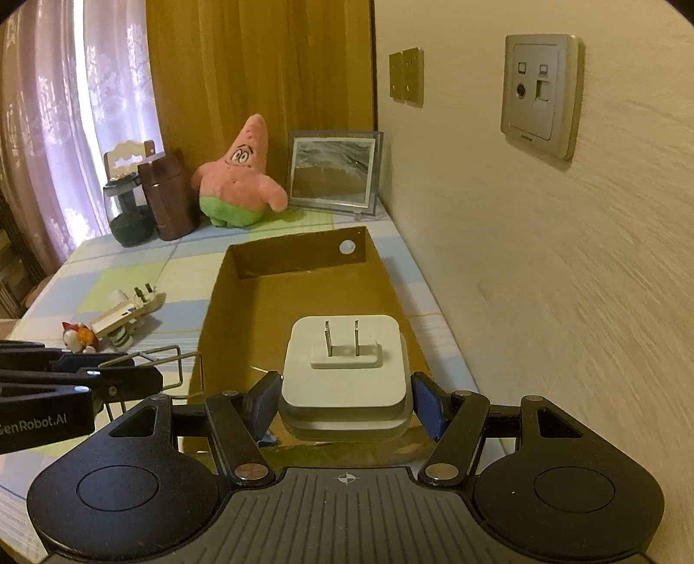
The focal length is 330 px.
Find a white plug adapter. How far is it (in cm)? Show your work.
Position in the image: (345, 373)
Edge pixels: (282, 379), (409, 377)
Span in the image = sqrt((409 - 282)^2 + (379 - 377)^2) = 127 px
Real span ≈ 5.1 cm
Depth = focal length * real span / span in the image = 330 * 5.1 / 127 = 13.3 cm
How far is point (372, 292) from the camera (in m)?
0.465
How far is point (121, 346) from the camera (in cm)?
39.4
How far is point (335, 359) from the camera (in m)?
0.130
